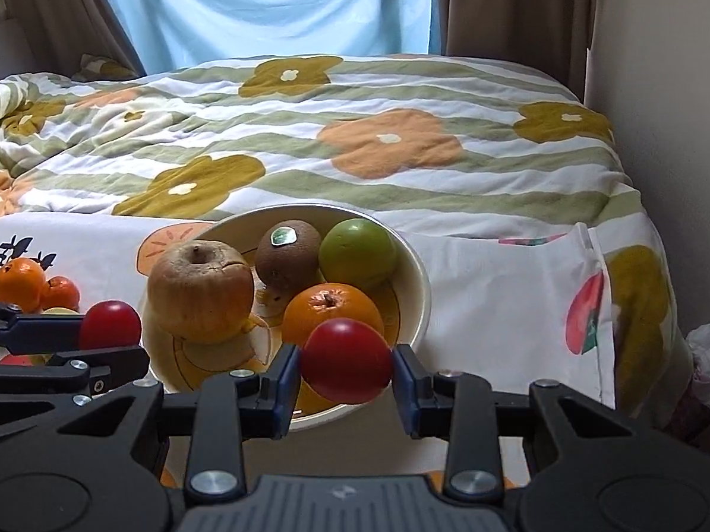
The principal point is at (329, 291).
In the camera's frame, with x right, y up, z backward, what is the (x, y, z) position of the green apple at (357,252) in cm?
1.1, -0.2, -29.6
